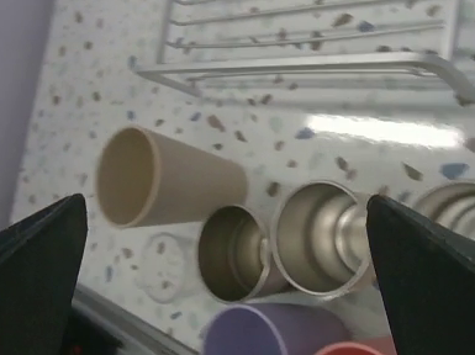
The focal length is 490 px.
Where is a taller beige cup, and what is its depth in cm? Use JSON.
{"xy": [156, 178], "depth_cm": 38.1}
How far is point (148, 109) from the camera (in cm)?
60.6
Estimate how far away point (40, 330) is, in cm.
11.2
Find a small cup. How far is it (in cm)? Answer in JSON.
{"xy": [258, 350], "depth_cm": 38.0}
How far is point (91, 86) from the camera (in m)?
0.702
